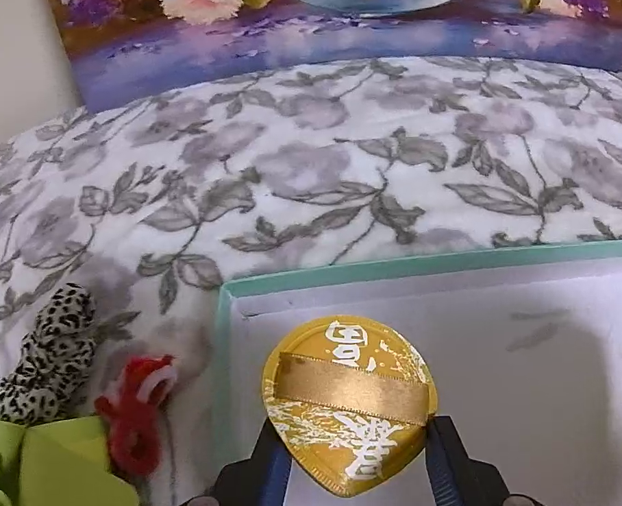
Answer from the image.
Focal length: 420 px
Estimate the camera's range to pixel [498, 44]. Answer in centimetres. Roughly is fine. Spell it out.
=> Thirty-six centimetres.
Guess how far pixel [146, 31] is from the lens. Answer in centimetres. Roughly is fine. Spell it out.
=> Thirty-five centimetres.
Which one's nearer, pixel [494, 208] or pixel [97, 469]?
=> Pixel [97, 469].
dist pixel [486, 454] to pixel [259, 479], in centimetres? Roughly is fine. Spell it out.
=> Twelve centimetres.
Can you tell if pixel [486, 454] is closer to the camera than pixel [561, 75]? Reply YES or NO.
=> YES.
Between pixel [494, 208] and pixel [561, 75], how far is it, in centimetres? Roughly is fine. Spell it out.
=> Twenty-three centimetres.
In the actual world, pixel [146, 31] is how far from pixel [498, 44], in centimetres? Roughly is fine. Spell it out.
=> Thirty-four centimetres.
